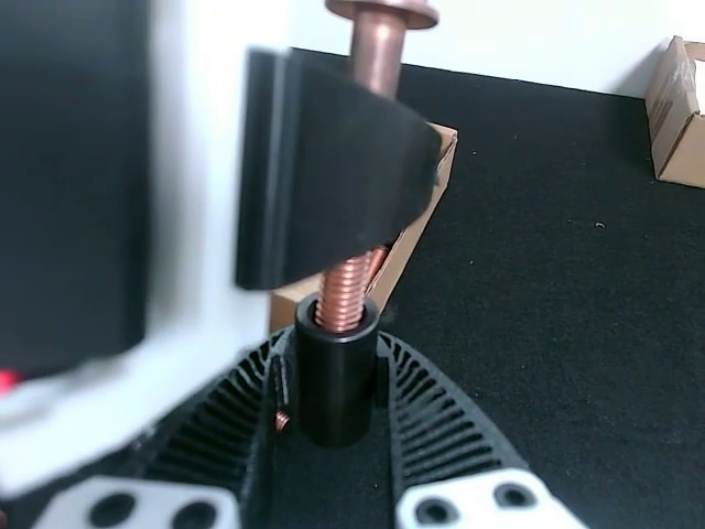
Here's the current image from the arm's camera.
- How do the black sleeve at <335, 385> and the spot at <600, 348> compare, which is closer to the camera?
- The black sleeve at <335, 385>
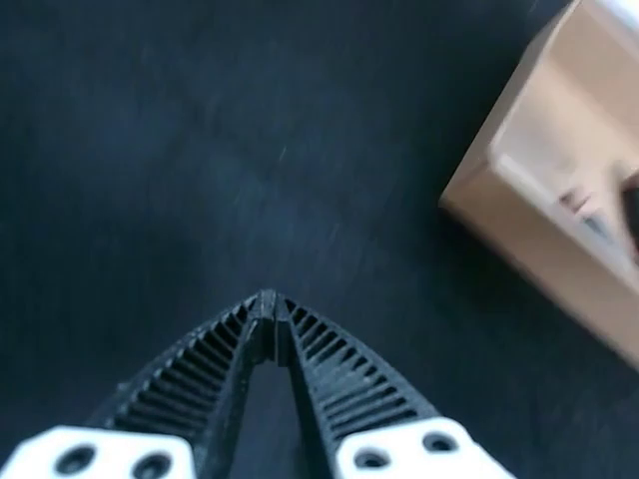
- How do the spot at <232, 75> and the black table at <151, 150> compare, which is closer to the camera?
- The black table at <151, 150>
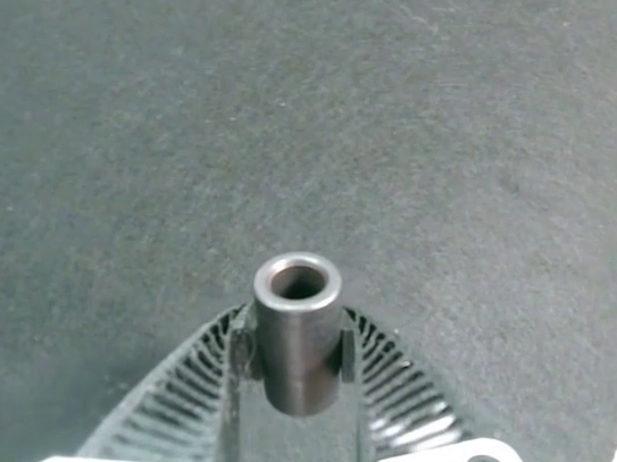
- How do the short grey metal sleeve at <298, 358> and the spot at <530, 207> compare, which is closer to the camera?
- The short grey metal sleeve at <298, 358>
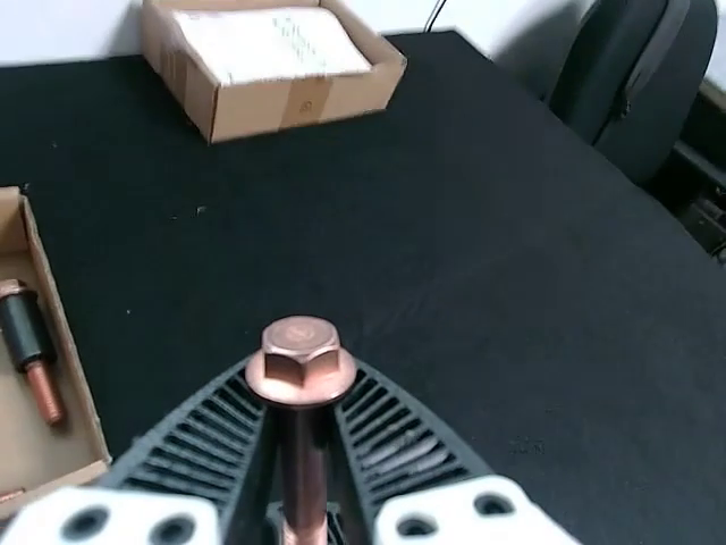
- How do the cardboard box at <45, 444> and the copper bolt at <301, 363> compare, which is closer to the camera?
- The copper bolt
